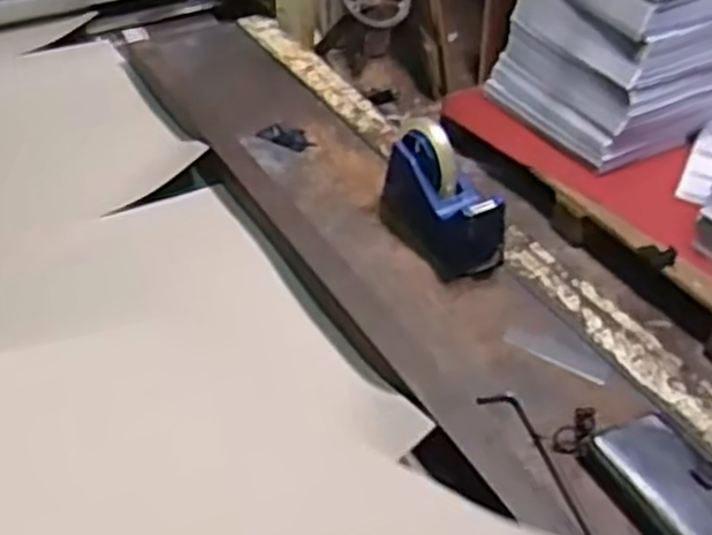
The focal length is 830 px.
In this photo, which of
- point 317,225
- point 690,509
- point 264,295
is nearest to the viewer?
point 690,509

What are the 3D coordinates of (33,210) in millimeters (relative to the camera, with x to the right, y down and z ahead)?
(-383, -67, 954)

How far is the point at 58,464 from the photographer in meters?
0.708

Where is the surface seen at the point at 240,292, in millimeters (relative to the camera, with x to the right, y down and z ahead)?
(-119, 24, 847)

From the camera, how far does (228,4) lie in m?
1.496

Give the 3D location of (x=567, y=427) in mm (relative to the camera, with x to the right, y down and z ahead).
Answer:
(178, 133, 771)

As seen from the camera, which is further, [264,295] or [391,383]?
[264,295]

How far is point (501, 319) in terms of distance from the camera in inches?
34.37

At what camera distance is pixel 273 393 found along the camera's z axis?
2.406ft

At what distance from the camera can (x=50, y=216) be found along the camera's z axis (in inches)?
37.49

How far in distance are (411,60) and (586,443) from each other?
86.31 inches

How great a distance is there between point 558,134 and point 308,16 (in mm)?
1194

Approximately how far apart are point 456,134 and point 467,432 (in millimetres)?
1865

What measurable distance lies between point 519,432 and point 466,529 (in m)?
0.208

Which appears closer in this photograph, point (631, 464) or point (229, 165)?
point (631, 464)

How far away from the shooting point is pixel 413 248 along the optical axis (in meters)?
0.980

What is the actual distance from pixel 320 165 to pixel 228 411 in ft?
1.373

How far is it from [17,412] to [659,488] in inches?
21.16

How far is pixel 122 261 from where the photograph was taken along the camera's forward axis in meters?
0.898

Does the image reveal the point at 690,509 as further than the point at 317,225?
No

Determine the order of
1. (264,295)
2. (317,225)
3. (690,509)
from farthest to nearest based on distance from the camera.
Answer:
(317,225) → (264,295) → (690,509)

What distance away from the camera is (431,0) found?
2.603 meters

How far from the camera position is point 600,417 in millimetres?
778
